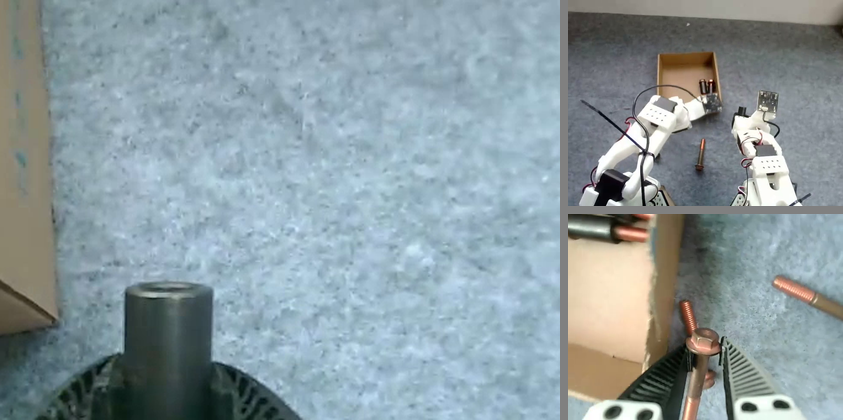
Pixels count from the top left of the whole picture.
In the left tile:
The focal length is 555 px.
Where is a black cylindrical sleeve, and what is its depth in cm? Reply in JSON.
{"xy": [168, 371], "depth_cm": 10.8}
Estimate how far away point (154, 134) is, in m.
0.198
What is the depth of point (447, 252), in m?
0.166
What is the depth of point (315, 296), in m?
0.168
